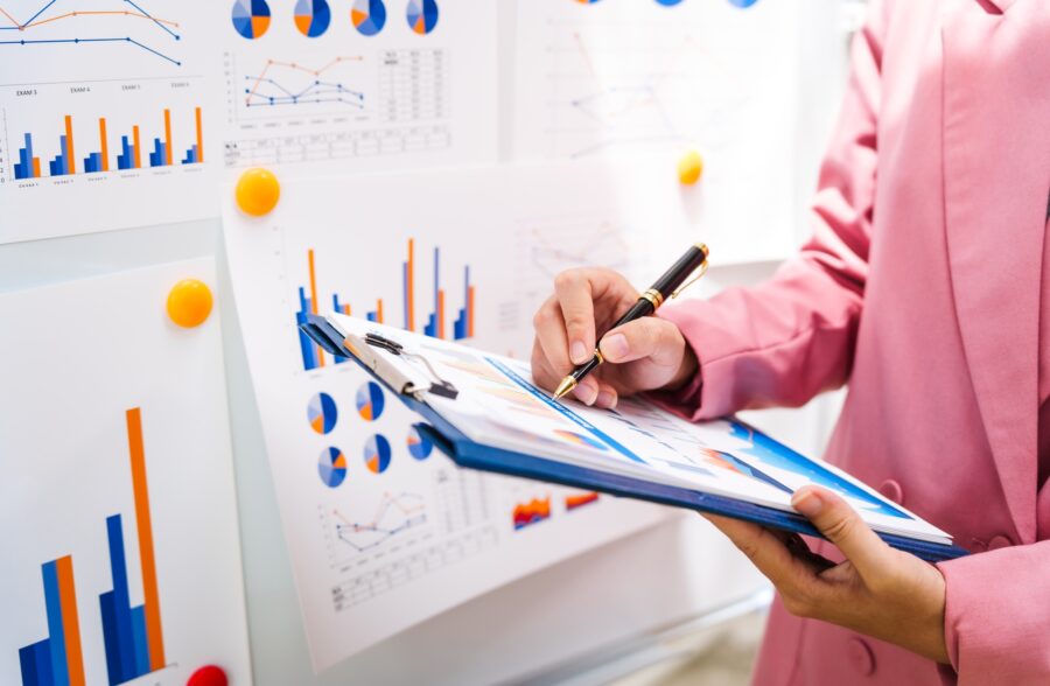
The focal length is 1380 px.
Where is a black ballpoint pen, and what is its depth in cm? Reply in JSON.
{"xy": [646, 307], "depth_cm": 66.8}
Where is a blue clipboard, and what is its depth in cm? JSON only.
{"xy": [594, 478], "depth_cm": 51.7}
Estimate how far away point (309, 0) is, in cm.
68.2
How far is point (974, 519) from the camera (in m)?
0.668
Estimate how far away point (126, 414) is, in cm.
66.2
